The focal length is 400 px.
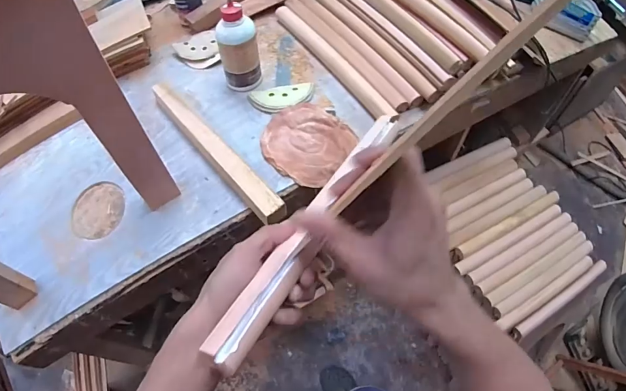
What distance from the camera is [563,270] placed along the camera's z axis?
2.989ft

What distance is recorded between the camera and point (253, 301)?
31.4 centimetres

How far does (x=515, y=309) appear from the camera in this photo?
0.865 meters

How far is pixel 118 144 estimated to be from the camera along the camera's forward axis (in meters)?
0.473

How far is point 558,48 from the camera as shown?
896 millimetres

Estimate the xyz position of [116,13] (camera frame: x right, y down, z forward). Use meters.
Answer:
(-0.429, -0.427, 0.763)

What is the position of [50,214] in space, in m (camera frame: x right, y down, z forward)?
(-0.491, 0.018, 0.640)

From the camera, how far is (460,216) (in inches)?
37.17

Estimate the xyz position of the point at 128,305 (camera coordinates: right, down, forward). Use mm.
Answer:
(-320, 181, 625)

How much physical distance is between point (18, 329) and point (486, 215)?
105.6cm

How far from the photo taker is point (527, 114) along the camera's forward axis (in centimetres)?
147.6

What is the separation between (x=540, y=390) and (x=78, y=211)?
74.2cm

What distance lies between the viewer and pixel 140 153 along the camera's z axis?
51.7cm

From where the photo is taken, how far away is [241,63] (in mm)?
686
